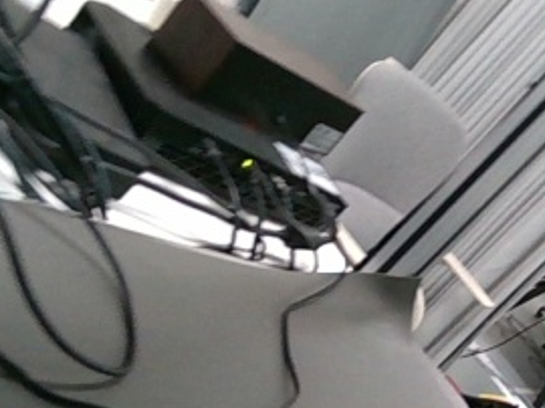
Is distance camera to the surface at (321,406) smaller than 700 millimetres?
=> Yes.
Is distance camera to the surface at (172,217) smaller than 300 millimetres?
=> No.
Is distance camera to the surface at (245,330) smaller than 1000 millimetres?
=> Yes.
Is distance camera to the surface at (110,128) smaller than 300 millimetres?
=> No.
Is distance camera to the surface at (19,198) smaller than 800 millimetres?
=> Yes.
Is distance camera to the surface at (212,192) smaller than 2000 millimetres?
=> Yes.
